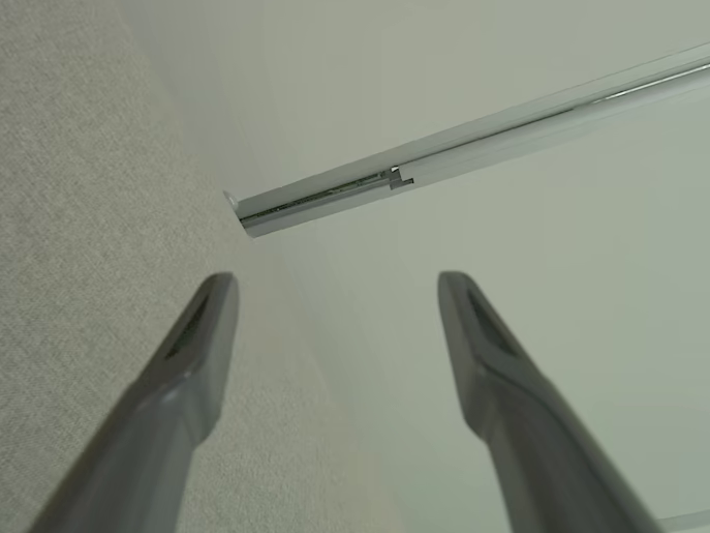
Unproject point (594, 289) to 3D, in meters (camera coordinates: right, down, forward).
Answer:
(0.386, 0.037, 0.812)

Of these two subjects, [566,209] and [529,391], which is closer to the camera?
[529,391]

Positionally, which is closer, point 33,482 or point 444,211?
point 33,482

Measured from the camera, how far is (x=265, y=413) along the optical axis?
369 millimetres

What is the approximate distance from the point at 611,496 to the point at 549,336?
85.7 centimetres

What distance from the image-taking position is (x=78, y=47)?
0.279m

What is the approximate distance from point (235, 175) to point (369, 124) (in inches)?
8.02

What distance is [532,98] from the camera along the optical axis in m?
0.664

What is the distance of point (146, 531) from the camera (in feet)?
0.202

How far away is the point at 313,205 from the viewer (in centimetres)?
73.7

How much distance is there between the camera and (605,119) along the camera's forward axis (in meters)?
0.669

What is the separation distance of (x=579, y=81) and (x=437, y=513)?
35.83 inches

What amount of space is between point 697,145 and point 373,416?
2.241ft

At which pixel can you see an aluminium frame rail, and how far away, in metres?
(617, 93), 0.663 metres

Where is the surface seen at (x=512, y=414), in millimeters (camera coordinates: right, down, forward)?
(23, 22, 75)

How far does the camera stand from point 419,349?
2.845ft

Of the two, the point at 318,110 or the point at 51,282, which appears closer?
the point at 51,282

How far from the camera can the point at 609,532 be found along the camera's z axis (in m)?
0.057
